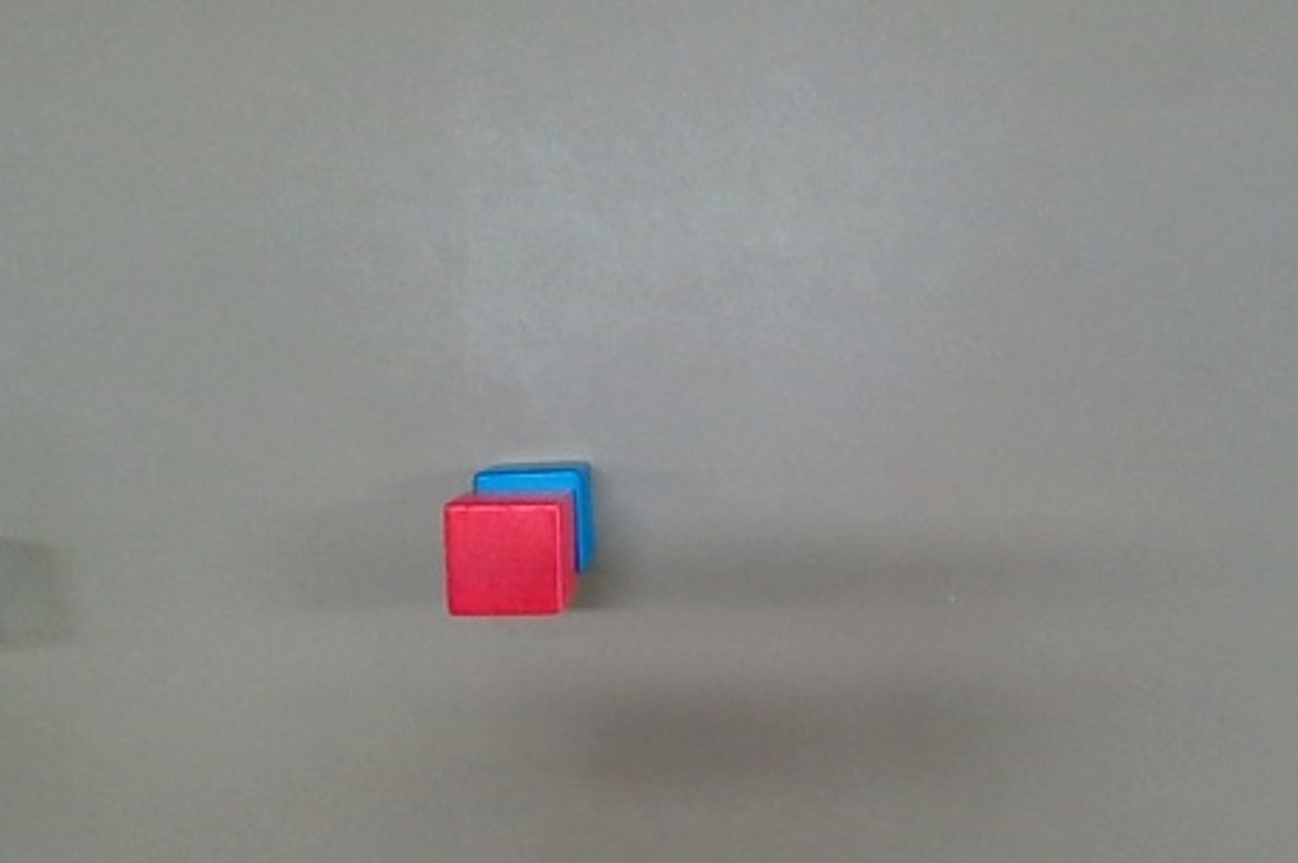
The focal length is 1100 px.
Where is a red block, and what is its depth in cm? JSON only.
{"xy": [512, 563], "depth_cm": 46.0}
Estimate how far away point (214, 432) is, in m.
0.555
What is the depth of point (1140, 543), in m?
0.556
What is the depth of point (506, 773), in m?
0.577
